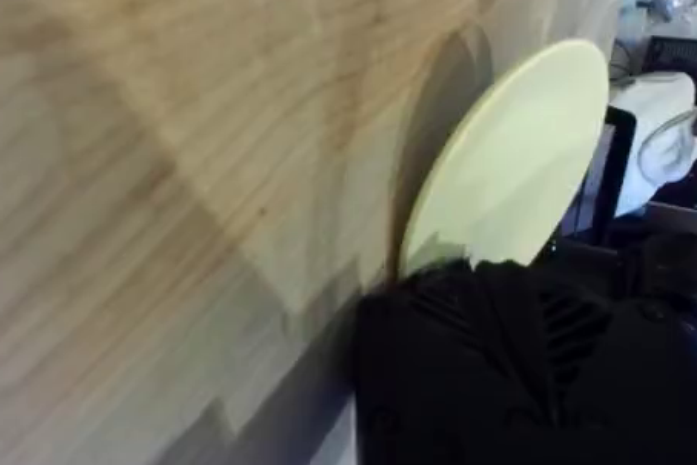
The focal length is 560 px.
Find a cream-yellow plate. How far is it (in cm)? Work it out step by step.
Location: (508, 169)
Edges: (461, 255), (583, 42)
Apparent size = √((583 − 461)² + (255 − 42)²) = 245 px
True size ≈ 7.8 cm
Distance from the camera = focal length × true size / apparent size = 560 × 7.8 / 245 = 17.8 cm
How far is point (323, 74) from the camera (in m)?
0.116
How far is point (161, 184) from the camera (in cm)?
8.2
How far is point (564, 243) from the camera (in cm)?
48.1
